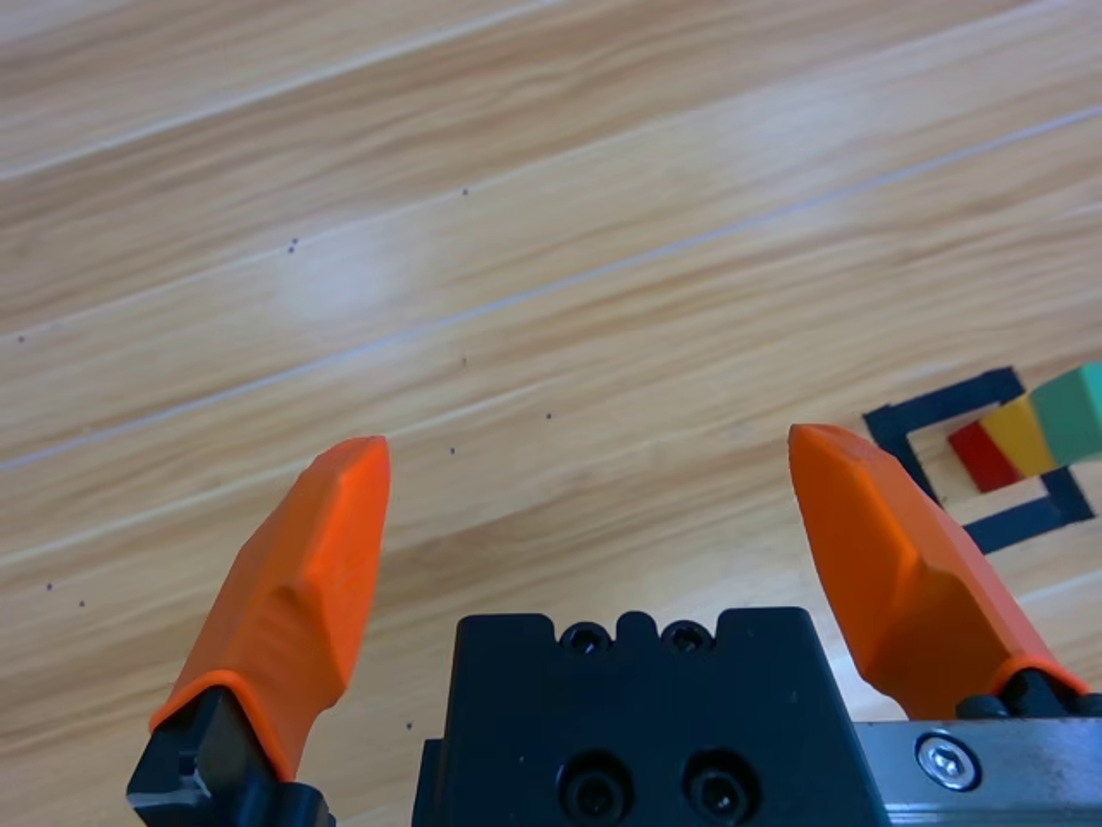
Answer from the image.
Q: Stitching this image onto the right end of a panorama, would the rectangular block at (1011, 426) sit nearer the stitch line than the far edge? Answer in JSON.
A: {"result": "no"}
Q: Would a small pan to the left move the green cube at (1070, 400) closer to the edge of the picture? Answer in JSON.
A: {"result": "yes"}
